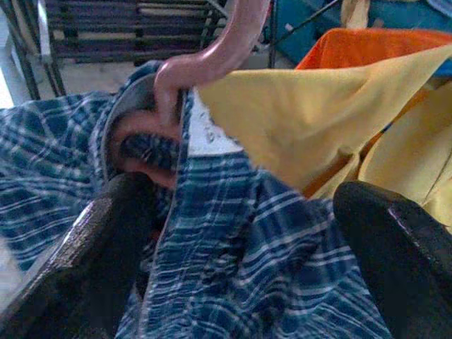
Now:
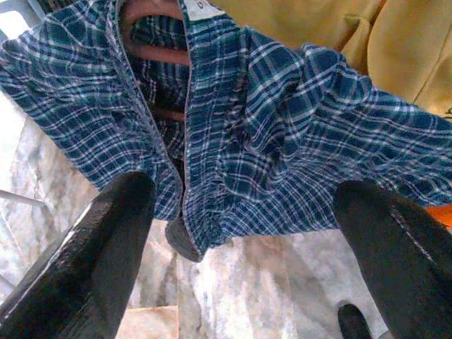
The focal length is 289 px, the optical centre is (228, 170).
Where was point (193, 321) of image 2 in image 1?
out of view
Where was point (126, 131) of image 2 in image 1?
hidden
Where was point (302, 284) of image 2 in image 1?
out of view
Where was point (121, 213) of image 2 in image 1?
on the gripper
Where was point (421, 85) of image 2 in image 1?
hidden
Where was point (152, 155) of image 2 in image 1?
hidden
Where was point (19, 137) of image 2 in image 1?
out of view
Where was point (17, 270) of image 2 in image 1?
out of view
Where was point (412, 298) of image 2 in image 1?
on the gripper
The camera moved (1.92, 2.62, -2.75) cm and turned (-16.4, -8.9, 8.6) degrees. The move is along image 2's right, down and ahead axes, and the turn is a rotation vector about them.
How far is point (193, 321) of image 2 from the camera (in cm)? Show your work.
In image 1: out of view, so can't triangulate
Depth ≈ 76.4 cm
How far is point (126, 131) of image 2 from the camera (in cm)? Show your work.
In image 1: hidden, so can't triangulate
Depth ≈ 24.6 cm
